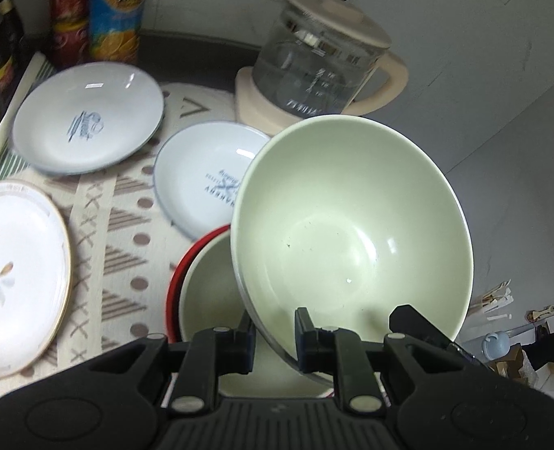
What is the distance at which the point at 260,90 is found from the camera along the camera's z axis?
15.03 inches

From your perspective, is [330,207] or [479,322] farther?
[479,322]

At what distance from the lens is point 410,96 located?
61.4 centimetres

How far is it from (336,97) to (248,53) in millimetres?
202

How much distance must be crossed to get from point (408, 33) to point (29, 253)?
0.670 meters

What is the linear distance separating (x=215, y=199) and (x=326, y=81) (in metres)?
0.194

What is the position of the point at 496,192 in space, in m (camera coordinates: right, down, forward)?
(0.687, -0.113, 0.767)

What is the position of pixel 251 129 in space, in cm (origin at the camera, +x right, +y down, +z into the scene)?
(-3.2, -12.1, 37.3)

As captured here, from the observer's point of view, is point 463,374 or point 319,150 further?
point 319,150

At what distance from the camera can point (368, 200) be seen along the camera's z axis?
0.652ft

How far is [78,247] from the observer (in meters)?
0.257

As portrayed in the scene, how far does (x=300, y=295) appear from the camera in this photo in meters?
0.183

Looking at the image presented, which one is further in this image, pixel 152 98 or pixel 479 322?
pixel 479 322

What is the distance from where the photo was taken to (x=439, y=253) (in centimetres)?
18.1

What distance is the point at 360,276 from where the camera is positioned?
20.2 centimetres

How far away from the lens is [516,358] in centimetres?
86.6

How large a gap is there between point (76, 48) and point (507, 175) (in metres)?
1.083

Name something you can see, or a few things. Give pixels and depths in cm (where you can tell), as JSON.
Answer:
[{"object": "glass kettle", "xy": [321, 61]}, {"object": "red-rimmed bowl", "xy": [202, 293]}, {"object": "patterned mat", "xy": [125, 232], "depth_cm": 28.5}, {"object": "large pale green bowl", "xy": [353, 232], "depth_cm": 20.5}]
